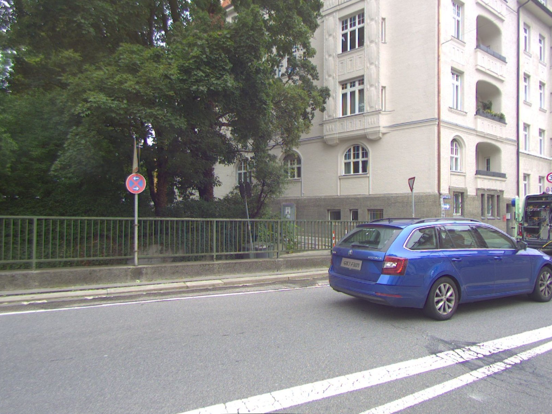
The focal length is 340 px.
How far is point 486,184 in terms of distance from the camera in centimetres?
2228

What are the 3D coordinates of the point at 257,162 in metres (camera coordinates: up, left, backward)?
(1.82, 0.78, -14.38)

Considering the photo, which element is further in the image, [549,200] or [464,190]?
[464,190]

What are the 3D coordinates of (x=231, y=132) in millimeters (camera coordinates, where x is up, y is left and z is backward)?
(2285, 1446, -10888)

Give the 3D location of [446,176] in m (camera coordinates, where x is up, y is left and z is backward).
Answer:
(1.67, -9.73, -19.74)

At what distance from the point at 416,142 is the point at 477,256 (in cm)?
1552

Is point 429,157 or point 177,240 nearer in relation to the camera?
point 177,240

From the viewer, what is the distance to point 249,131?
11.2 m

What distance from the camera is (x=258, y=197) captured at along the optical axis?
15.8 metres

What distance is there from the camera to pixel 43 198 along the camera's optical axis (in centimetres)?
1211

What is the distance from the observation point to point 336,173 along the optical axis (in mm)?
22490

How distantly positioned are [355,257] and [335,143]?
18506 millimetres

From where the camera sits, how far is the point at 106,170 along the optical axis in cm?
1219

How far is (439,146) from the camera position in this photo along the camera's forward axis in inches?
763

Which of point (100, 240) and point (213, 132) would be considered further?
point (213, 132)

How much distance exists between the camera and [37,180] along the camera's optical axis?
13214mm

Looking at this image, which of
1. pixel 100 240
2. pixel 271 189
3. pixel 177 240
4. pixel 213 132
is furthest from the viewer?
pixel 213 132

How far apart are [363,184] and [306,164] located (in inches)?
175

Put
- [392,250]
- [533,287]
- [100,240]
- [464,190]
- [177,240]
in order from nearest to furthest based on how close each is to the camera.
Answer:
[392,250] < [533,287] < [100,240] < [177,240] < [464,190]

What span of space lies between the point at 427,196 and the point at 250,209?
9.82m

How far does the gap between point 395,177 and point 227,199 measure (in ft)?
32.8

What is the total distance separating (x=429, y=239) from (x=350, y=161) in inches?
638

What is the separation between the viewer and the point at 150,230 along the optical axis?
13.6m
